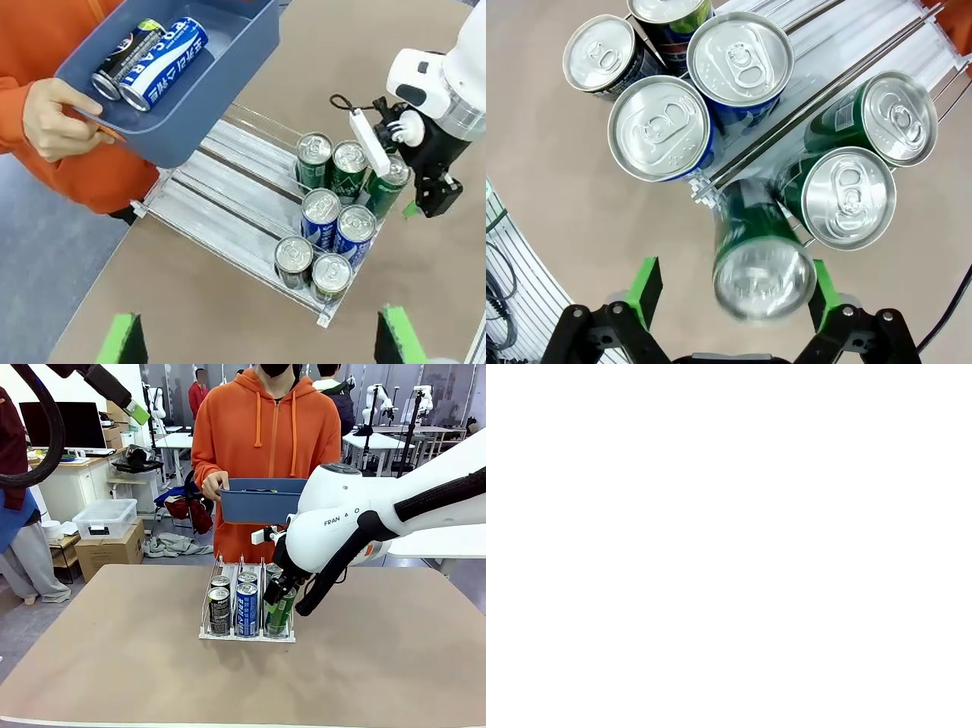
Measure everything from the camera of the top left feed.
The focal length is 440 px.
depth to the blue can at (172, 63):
55.0 cm
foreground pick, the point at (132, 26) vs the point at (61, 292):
The point at (132, 26)
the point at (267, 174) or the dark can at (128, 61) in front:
The dark can at (128, 61)
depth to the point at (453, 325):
60.8 cm
